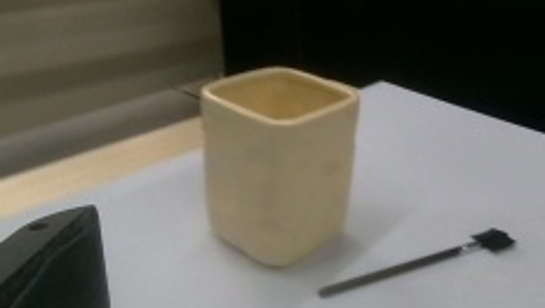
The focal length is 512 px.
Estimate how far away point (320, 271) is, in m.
0.347
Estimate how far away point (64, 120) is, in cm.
152.6
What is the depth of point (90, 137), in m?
1.521
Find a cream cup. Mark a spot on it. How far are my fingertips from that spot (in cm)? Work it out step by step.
Where the fingertips would meet: at (337, 224), depth: about 11.4 cm
Cream cup: at (280, 163), depth: about 30.0 cm
Forward = object depth - fingertip depth = 30.0 - 11.4 = 18.6 cm
Right of the fingertips: about -1.8 cm
Down from the fingertips: about -2.4 cm
Straight-line distance = sqrt(forward^2 + right^2 + down^2) = sqrt(18.6^2 + (-1.8)^2 + (-2.4)^2) = 18.8 cm
